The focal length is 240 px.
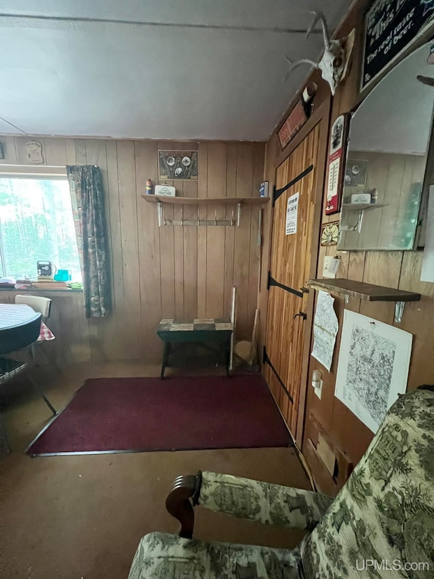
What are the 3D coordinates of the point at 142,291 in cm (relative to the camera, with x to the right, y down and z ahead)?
(-88, 2, 286)

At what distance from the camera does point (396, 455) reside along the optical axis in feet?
2.06

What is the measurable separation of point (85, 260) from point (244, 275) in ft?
5.84

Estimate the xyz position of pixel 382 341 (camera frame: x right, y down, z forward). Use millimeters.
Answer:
(636, 200, 932)

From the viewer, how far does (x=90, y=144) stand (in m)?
2.58

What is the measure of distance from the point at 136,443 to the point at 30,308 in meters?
1.53

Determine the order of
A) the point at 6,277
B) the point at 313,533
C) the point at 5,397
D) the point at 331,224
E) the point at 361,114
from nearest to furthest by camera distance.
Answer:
the point at 313,533 → the point at 361,114 → the point at 331,224 → the point at 5,397 → the point at 6,277

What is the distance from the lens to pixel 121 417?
2.03m

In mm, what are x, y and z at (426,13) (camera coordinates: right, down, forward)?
(644, -849, 748)

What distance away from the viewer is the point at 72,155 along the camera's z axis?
8.55 feet

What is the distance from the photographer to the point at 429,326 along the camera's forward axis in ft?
2.46

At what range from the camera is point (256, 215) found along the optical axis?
2.77 meters

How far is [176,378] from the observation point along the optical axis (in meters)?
2.63

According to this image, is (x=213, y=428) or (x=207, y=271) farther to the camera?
(x=207, y=271)

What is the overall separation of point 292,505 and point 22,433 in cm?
203

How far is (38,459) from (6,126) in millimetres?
2951

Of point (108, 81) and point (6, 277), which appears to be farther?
point (6, 277)

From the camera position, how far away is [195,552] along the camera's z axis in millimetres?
796

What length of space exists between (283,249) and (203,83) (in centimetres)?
133

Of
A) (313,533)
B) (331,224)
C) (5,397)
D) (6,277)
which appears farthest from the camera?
(6,277)

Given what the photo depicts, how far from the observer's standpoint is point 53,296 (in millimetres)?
2770

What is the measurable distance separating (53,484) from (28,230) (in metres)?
2.61

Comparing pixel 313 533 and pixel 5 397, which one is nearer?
pixel 313 533
